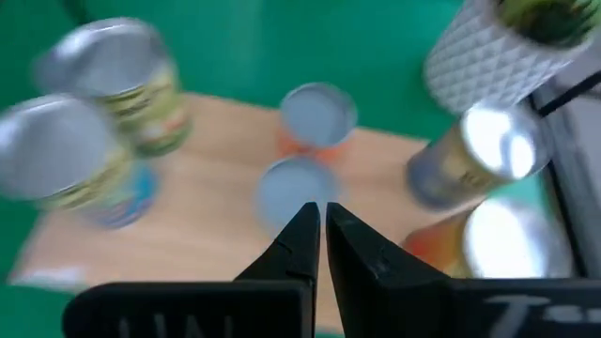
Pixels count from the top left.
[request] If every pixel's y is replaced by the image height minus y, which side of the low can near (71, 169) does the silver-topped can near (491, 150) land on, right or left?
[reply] Right.
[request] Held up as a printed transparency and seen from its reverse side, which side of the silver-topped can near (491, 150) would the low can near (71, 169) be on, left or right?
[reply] Right.
